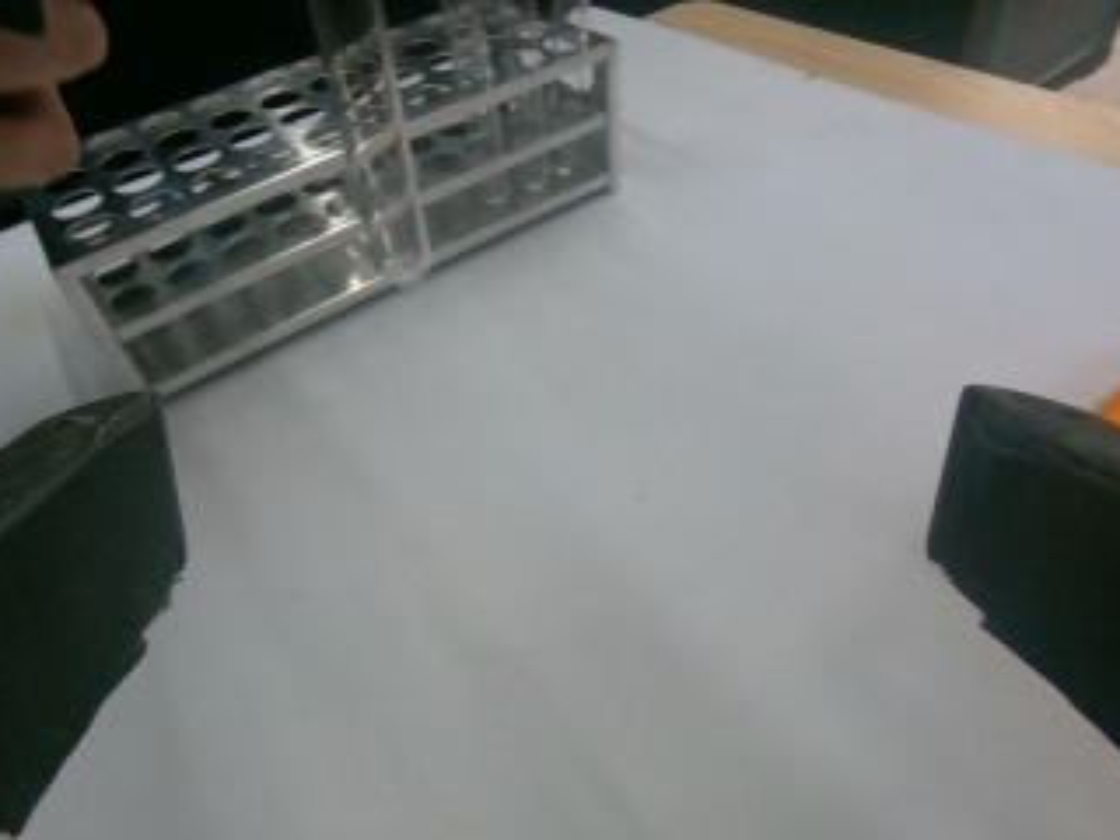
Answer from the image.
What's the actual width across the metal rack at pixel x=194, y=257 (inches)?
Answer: 4.3 in
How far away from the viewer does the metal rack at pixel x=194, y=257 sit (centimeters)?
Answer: 30.4 cm
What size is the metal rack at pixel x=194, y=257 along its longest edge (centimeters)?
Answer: 23.9 cm
